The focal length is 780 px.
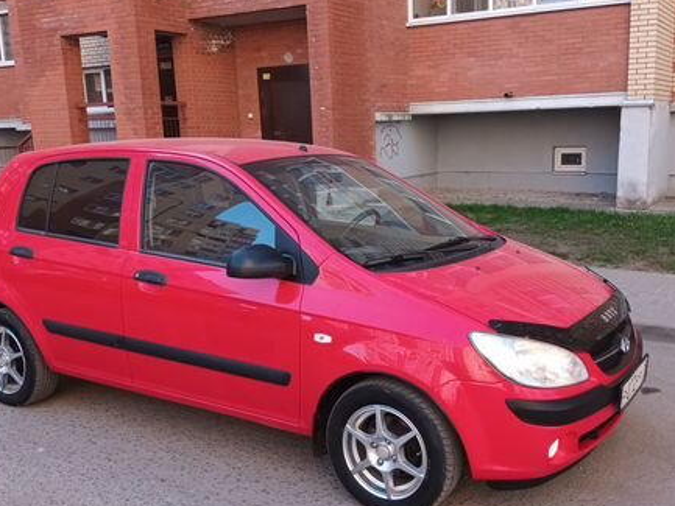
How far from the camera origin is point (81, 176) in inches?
187

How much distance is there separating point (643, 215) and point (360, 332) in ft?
29.2

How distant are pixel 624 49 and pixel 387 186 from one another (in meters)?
8.53

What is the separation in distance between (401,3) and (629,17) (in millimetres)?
3966

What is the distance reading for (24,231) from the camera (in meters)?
4.98

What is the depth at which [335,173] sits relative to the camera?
4.60m

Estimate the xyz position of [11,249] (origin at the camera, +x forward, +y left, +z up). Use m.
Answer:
(4.97, 2.02, 0.02)

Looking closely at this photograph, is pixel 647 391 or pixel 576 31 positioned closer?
pixel 647 391

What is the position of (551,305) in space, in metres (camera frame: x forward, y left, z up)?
(3.58, -1.00, -0.25)

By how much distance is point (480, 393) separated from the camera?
3.23 m

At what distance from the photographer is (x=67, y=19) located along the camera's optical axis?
13687 mm

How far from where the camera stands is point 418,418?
3.36 m

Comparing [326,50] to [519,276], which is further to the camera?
[326,50]

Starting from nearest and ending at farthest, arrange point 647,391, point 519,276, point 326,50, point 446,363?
1. point 446,363
2. point 519,276
3. point 647,391
4. point 326,50

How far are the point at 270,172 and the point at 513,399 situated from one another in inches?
71.4

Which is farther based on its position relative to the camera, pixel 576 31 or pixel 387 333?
pixel 576 31

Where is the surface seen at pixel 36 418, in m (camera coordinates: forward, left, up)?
(4.90, 1.86, -1.02)

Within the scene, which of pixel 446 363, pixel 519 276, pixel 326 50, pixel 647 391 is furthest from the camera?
pixel 326 50

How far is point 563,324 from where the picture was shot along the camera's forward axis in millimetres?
3442

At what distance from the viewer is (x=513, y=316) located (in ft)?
11.2

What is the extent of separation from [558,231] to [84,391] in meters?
6.95

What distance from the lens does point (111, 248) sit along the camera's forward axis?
4.45 meters

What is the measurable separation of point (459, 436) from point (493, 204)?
32.9ft
